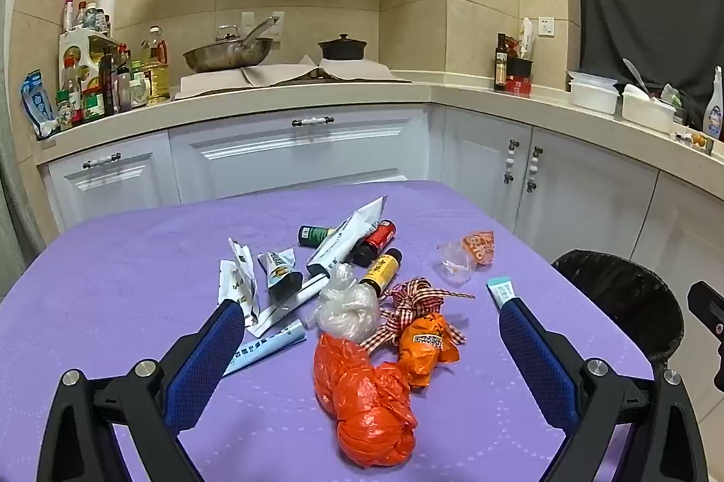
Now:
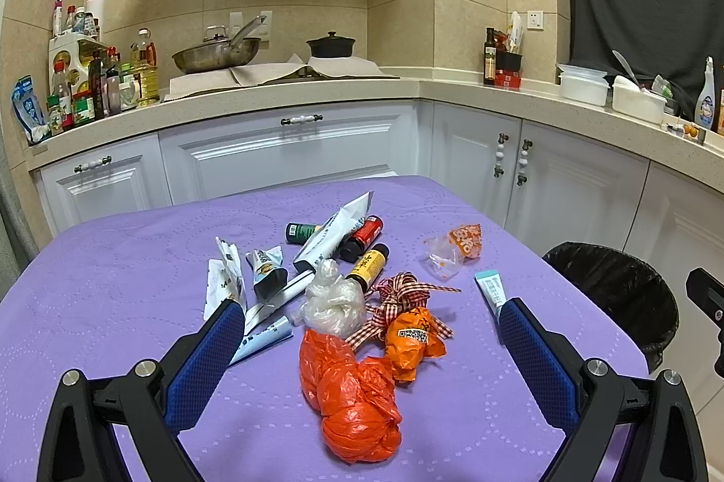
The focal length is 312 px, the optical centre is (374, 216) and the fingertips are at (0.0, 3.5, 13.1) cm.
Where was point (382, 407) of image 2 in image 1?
[398, 412]
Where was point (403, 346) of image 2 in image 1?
[418, 352]
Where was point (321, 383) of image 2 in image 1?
[337, 387]
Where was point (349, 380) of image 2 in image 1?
[366, 385]
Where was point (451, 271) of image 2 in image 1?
[463, 277]
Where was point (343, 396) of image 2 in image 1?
[360, 400]
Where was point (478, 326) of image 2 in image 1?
[491, 331]
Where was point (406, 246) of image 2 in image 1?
[419, 251]
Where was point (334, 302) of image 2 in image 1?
[349, 306]
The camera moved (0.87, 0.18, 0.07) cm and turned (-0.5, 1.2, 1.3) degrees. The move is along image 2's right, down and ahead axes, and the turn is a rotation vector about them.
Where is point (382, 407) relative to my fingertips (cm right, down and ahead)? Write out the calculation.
In image 1: (398, 412)
Lens distortion: too large to triangulate
Depth ≈ 15.0 cm
Right of the camera ≈ 0.5 cm
Down from the camera ≈ 10.7 cm
Offset = (right, down, depth) - fingertips = (0.5, 10.7, 15.0) - (0.0, 3.5, 13.1) = (0.5, 7.2, 1.9) cm
Would closing now pinch that exact spot? no
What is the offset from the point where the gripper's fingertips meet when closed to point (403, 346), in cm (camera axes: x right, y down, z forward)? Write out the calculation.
In image 1: (418, 352)
Lens distortion: too large to triangulate
Depth ≈ 19.9 cm
Right of the camera ≈ 2.0 cm
Down from the camera ≈ 8.9 cm
Offset = (right, down, depth) - fingertips = (2.0, 8.9, 19.9) - (0.0, 3.5, 13.1) = (2.0, 5.4, 6.8) cm
Would closing now pinch that exact spot? no
